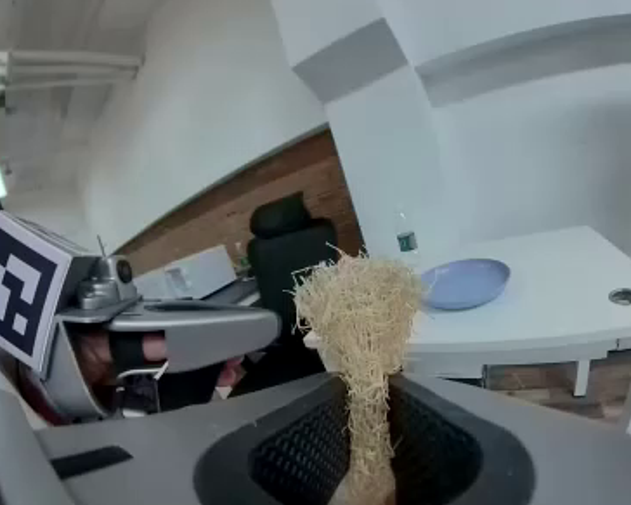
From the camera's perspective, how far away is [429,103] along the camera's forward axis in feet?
2.83

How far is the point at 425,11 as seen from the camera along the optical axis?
2.281 ft

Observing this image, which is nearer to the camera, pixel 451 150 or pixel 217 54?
pixel 451 150

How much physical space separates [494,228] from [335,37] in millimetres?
970

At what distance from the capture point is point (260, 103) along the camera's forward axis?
1.28 meters

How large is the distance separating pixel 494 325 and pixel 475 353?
67mm

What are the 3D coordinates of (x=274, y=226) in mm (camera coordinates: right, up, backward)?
(-190, 119, -1232)

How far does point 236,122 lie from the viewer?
1.41 m

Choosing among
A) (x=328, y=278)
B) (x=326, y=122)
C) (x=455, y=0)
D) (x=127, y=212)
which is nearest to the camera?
(x=328, y=278)

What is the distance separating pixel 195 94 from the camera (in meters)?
1.54

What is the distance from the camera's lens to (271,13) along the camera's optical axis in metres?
1.09

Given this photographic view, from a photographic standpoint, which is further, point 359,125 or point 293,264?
point 293,264

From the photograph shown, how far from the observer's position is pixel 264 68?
1209mm

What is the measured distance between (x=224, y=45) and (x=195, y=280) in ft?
4.44

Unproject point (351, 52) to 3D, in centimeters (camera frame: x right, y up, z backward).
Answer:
(9.9, 70.4, -78.9)

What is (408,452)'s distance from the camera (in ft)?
0.27

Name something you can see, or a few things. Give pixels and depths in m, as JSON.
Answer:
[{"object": "sponge", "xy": [357, 304], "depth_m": 0.106}]

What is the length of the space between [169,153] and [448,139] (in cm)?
191.5
